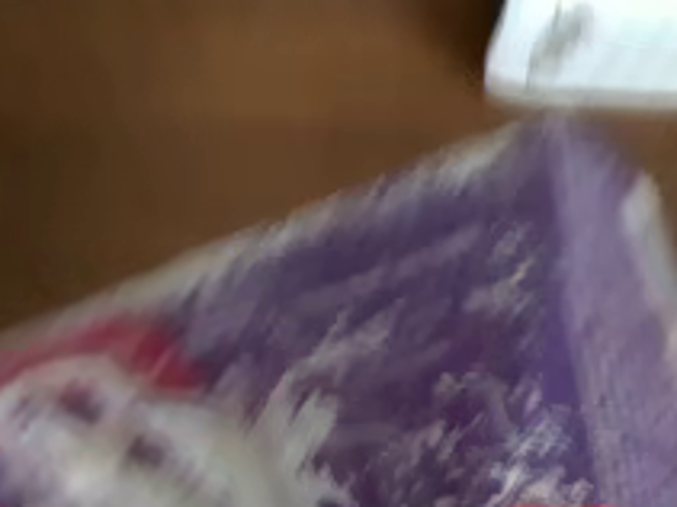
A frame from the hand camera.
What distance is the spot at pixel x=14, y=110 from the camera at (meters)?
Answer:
~0.312 meters
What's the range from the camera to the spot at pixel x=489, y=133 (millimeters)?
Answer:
~321 millimeters
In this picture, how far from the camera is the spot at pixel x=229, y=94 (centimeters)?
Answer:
~31.8 centimeters
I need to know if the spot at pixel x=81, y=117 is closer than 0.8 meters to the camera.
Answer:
yes
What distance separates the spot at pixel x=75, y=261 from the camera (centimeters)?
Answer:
~30.6 centimeters
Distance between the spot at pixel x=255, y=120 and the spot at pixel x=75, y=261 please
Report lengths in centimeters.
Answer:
~6.6 centimeters
